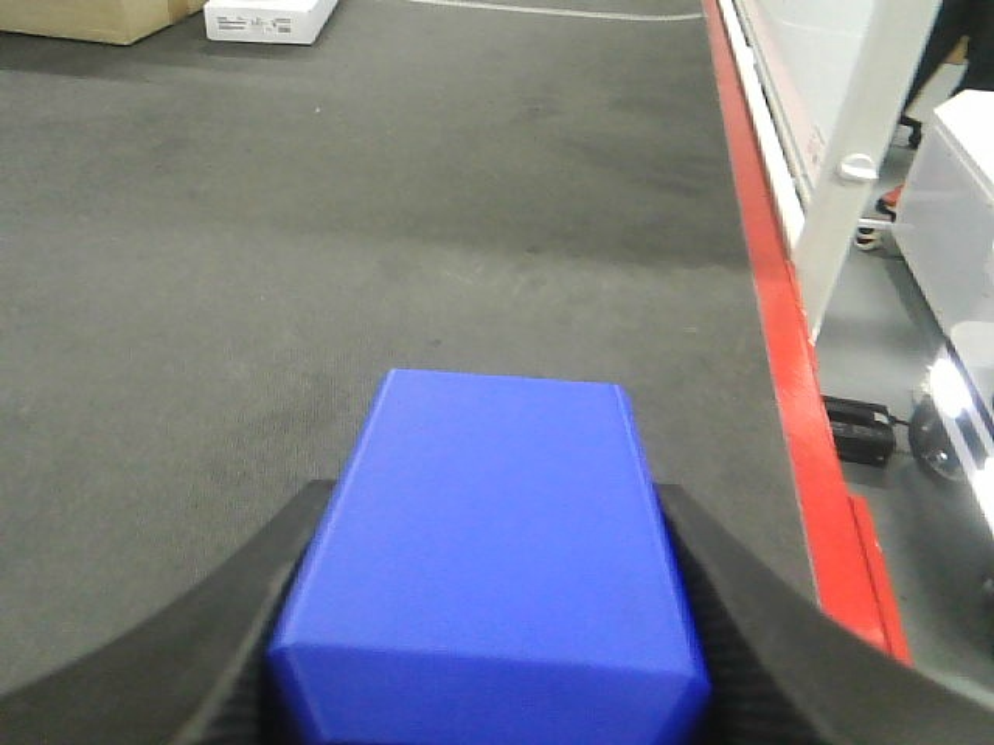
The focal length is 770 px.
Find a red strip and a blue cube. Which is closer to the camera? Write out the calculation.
Red strip: at (847, 590), depth ≈ 38.9 cm
Blue cube: at (488, 593), depth ≈ 9.0 cm
Compare the depths: 9.0 < 38.9
Closer: blue cube
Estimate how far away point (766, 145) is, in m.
0.862
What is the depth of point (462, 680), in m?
0.082
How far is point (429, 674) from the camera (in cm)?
8.2
